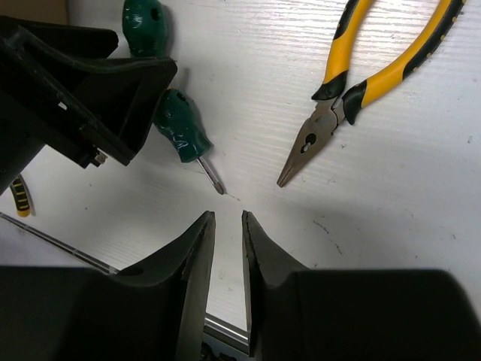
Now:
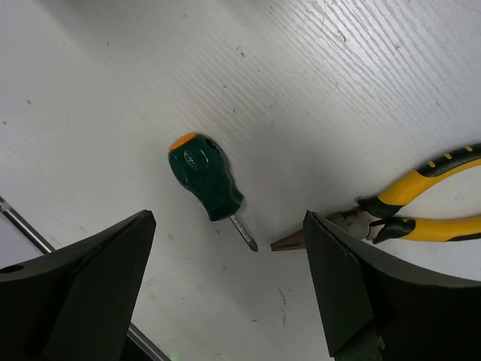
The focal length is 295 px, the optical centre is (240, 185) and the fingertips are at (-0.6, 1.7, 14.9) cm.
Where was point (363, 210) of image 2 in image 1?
[317, 101]
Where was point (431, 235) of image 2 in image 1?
[386, 80]
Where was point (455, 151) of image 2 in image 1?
[348, 2]
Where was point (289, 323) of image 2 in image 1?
[345, 250]
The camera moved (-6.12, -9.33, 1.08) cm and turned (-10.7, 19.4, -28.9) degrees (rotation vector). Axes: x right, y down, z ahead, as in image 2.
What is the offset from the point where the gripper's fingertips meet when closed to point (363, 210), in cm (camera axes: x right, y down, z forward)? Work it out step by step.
Match in image 1: (317, 101)
Lens distortion: small
Corrected for the turn = (317, 101) rotated by (10.7, -19.4, 28.9) degrees = (266, 70)
Shift in y = 70 − 210 = -140 px
Pixels from centre = 70 − 185 = -115 px
Depth = (focal length × move down − pixels from centre × move ahead) ÷ shift = (295 × (-9.33) − (-115) × 1.08) ÷ (-140) = (-2752.35 − (-124.2)) ÷ (-140) = -2628.15 ÷ (-140) = 18.8 cm
Right of the camera = (x − centre x) × depth ÷ focal length = (363 − 240) × 18.8 ÷ 295 = 7.8 cm
Down from the camera = (y − centre y) × depth ÷ focal length = (210 − 185) × 18.8 ÷ 295 = 1.6 cm
From the fingertips = (right, down, depth) − fingertips = (7.8, 1.6, 18.8) − (-0.6, 1.7, 14.9) = (8.4, -0.1, 3.9) cm
Would closing now pinch that exact spot? no
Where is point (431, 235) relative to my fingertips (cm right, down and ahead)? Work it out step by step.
Match in image 1: (386, 80)
Lens distortion: small
Corrected for the turn = (386, 80) rotated by (10.7, -19.4, 28.9) degrees = (326, 90)
Shift in y = 90 − 235 = -145 px
Pixels from centre = 90 − 185 = -95 px
Depth = (focal length × move down − pixels from centre × move ahead) ÷ shift = (295 × (-9.33) − (-95) × 1.08) ÷ (-145) = (-2752.35 − (-102.6)) ÷ (-145) = -2649.75 ÷ (-145) = 18.3 cm
Right of the camera ≈ 12.0 cm
Down from the camera ≈ 3.2 cm
From the fingertips = (right, down, depth) − fingertips = (12.0, 3.2, 18.3) − (-0.6, 1.7, 14.9) = (12.6, 1.5, 3.4) cm
Would closing now pinch that exact spot? no
